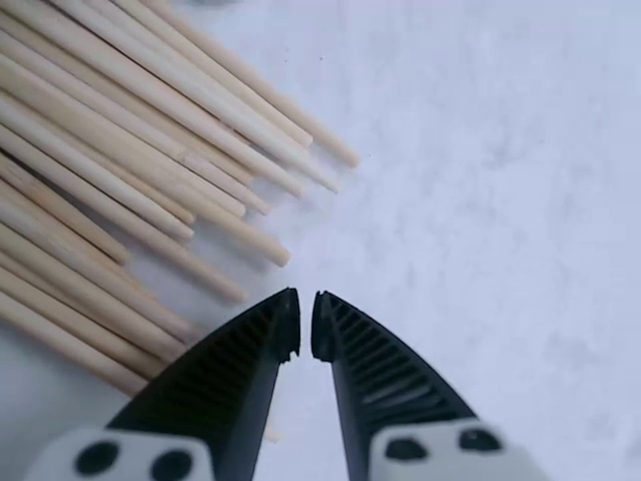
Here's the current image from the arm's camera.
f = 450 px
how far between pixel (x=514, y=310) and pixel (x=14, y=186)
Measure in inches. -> 6.8 inches
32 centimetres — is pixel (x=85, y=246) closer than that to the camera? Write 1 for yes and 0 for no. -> 1
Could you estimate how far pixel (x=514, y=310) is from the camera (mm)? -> 175 millimetres
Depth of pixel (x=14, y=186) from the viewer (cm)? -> 12.6 centimetres
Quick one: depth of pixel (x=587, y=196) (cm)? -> 19.3 centimetres
